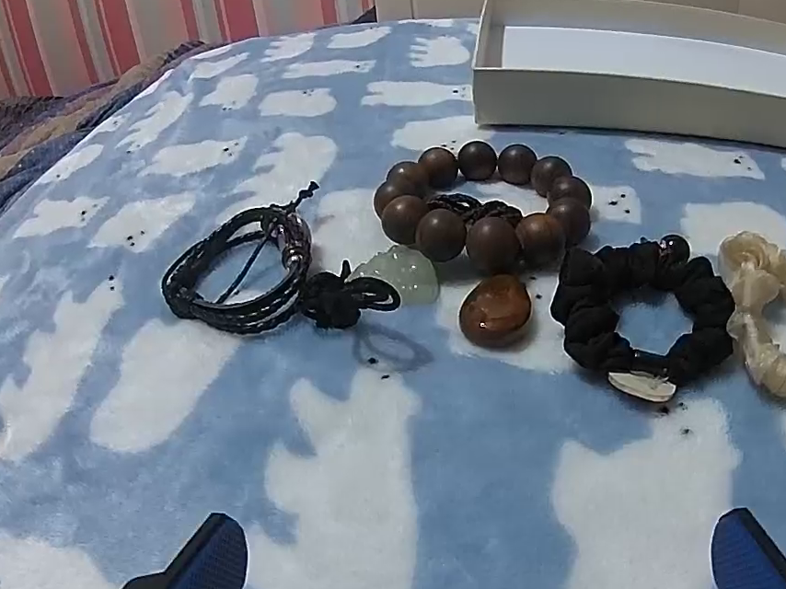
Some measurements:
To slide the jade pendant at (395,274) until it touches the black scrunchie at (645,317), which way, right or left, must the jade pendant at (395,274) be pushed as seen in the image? right
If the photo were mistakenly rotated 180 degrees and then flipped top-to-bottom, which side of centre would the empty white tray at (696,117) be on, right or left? left
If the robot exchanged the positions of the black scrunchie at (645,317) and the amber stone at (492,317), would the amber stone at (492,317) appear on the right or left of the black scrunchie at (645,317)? right
